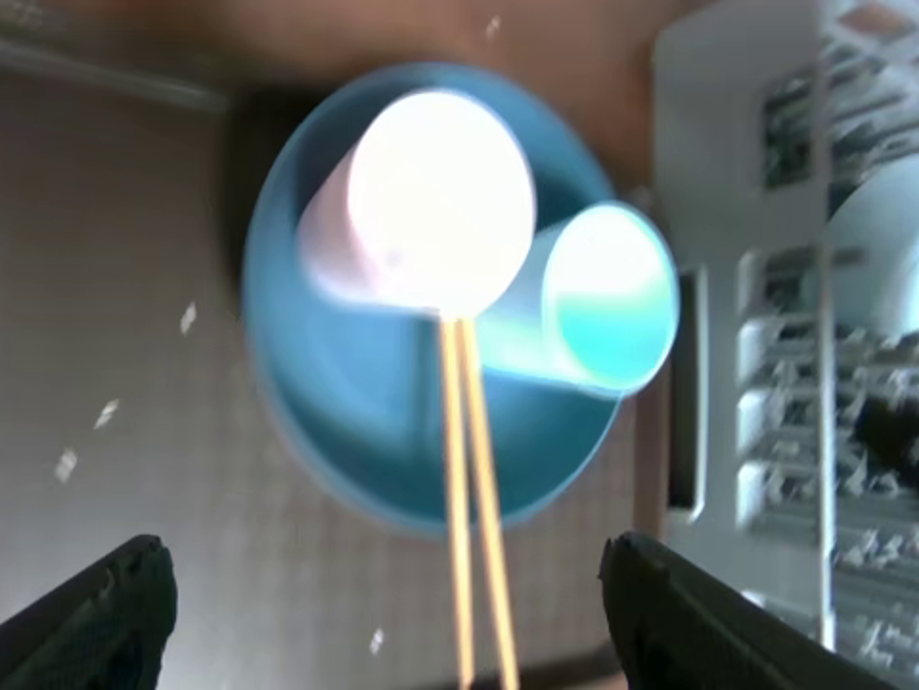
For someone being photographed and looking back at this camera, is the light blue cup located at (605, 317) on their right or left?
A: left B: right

A

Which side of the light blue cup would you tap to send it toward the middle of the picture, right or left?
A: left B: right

B

